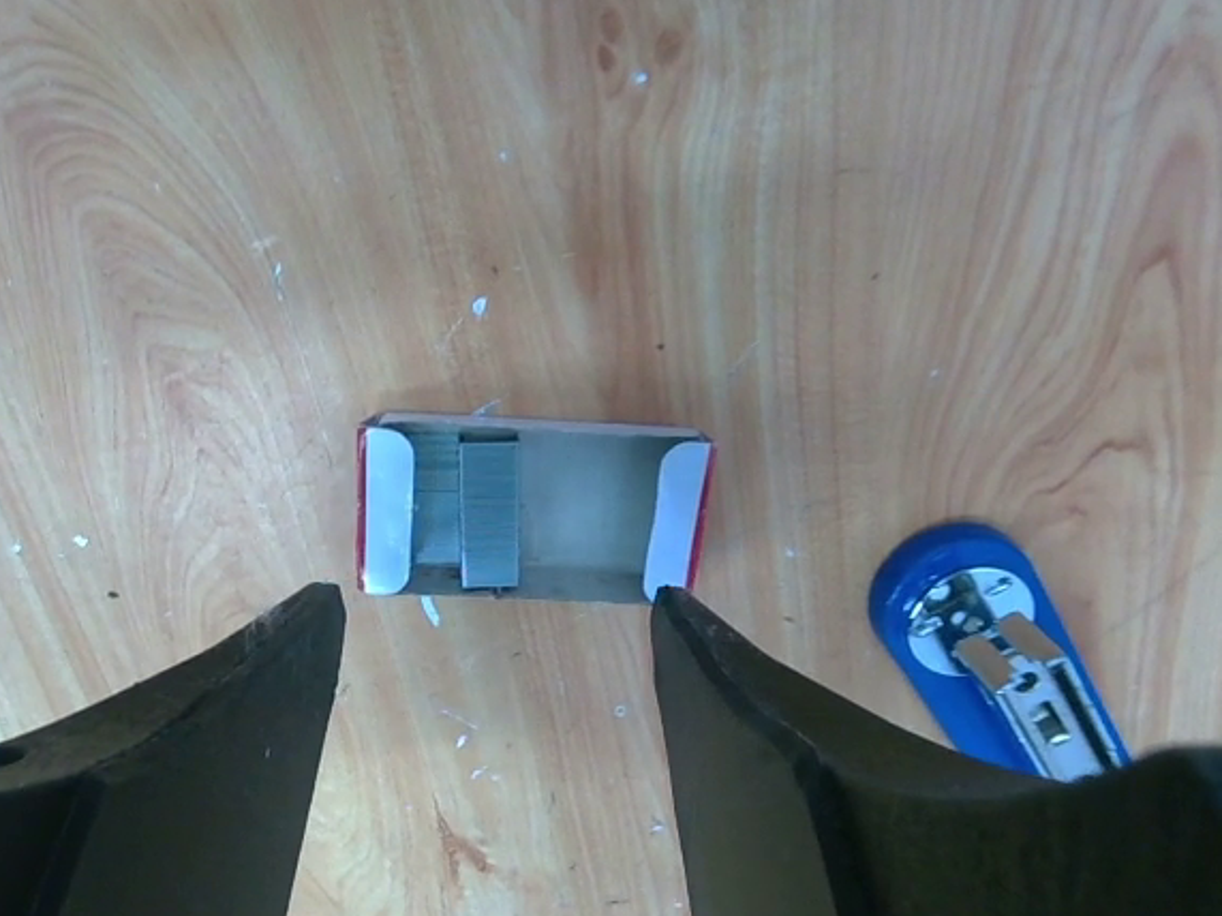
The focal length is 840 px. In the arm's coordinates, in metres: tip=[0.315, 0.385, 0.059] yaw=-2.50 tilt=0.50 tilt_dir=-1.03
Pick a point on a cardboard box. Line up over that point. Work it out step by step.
Cardboard box: pixel (544, 510)
Going straight down, the gripper lands at: (492, 538)
Gap right in the picture ≈ 0.011 m
Gap up in the picture ≈ 0.004 m
Picture right, in the arm's axes = (cos(yaw), sin(yaw)) = (cos(-2.50), sin(-2.50)) = (-0.801, -0.598)
Picture up, in the arm's axes = (-sin(yaw), cos(yaw)) = (0.598, -0.801)
Move = gap right × picture right + gap up × picture up = 0.011 × (-0.801, -0.598) + 0.004 × (0.598, -0.801) = (-0.006, -0.010) m
New position = tip + move = (0.315, 0.385) + (-0.006, -0.010) = (0.309, 0.375) m
Length of the move = √((-0.006)² + (-0.010)²) = 0.012 m
Lined up already (within 0.02 m)? 0.012 < 0.02, so yes
